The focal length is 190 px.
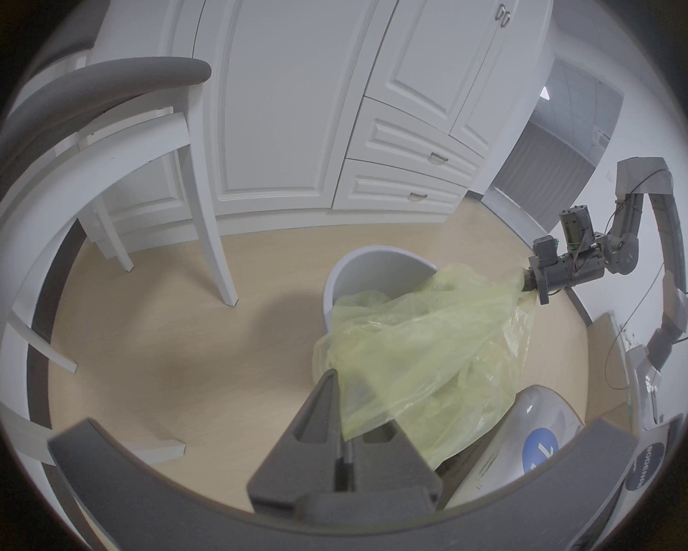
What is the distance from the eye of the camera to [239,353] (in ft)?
1.100

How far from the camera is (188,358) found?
0.292 meters

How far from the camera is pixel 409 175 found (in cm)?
63.6

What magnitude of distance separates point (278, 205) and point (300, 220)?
105 mm

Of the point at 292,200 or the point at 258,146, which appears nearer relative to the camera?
the point at 258,146

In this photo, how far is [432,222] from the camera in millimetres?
984

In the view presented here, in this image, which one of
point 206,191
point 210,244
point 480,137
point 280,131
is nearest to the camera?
point 206,191

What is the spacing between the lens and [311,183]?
0.519m

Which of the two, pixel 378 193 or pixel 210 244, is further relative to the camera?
pixel 378 193

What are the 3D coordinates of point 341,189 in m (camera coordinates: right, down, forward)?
(-0.005, -0.284, 0.575)

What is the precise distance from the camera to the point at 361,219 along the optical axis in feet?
2.411

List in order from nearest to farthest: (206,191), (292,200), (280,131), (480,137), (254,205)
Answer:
(206,191)
(280,131)
(254,205)
(292,200)
(480,137)

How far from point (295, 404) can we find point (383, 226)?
0.741 m

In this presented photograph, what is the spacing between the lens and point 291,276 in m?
0.502

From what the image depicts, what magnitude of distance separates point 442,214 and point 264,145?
0.960 m

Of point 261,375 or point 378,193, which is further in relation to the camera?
point 378,193

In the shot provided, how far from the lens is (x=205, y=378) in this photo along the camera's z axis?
28.1 cm

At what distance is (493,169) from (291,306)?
2676mm

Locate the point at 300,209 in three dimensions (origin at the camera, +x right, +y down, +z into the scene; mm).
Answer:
(-139, -218, 580)

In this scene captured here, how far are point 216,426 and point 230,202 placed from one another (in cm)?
52.5

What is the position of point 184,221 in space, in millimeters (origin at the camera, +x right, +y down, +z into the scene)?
(-452, -154, 416)

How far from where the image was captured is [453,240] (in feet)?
3.070

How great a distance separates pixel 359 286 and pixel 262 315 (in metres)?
0.246
